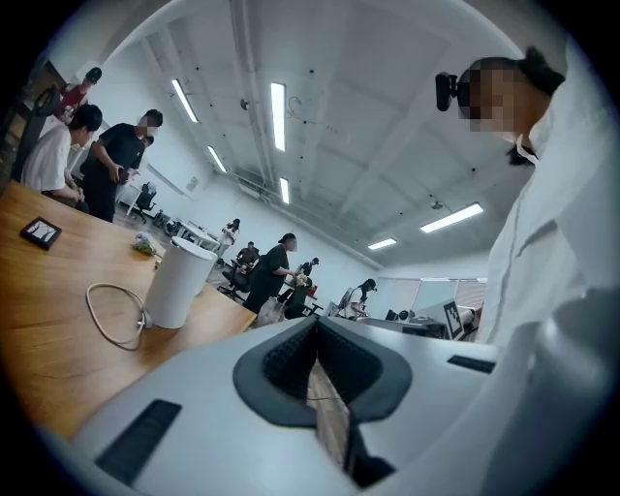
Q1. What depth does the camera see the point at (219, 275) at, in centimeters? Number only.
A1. 351.4

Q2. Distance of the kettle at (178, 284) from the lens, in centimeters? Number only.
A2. 30.2

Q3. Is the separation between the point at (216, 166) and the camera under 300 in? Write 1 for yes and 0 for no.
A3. 1

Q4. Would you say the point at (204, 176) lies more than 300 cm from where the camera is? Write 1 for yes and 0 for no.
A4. 1

